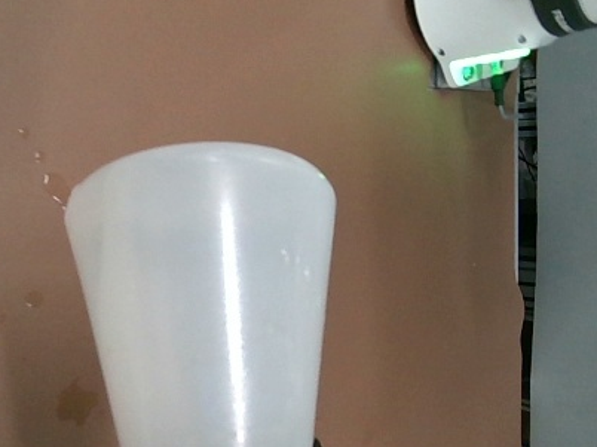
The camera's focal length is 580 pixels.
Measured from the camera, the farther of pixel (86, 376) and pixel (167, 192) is pixel (86, 376).
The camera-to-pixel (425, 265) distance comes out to 24.9 inches.
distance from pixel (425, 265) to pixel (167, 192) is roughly 21.5 inches
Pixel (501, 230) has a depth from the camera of 29.7 inches.
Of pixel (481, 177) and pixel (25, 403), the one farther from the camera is pixel (481, 177).
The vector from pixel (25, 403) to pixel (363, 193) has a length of 13.4 inches.
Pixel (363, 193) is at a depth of 21.7 inches.
